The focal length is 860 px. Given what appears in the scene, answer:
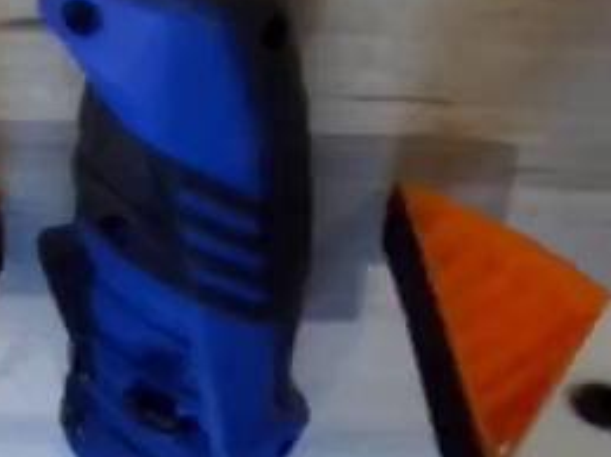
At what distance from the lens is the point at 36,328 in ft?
0.700

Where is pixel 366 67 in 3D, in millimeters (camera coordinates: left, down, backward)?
(-13, -35, -191)

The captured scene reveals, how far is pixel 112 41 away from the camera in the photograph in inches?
5.69

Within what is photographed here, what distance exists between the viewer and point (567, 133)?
207 millimetres

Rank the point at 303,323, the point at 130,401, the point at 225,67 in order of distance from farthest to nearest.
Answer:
1. the point at 303,323
2. the point at 130,401
3. the point at 225,67

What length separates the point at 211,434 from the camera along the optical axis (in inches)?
7.29

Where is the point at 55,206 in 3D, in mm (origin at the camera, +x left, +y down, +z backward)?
(58, -5, -196)

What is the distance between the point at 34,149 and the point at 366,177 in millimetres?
77

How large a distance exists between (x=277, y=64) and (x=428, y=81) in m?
0.052

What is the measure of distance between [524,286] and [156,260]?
66 mm

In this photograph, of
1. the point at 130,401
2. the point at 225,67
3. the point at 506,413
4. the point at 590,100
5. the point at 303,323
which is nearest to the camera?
the point at 506,413

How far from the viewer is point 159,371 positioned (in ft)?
0.582

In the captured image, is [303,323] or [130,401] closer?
[130,401]

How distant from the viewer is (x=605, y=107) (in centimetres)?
20.5

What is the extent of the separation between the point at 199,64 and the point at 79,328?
0.216ft

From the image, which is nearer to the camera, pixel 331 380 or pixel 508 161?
pixel 508 161

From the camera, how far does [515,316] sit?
0.462 ft

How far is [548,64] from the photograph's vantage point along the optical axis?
0.197 meters

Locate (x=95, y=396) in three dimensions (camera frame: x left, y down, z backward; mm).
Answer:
(45, 37, -183)

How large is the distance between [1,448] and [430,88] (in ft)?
0.490

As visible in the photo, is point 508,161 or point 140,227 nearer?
point 140,227

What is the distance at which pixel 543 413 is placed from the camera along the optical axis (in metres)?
0.117
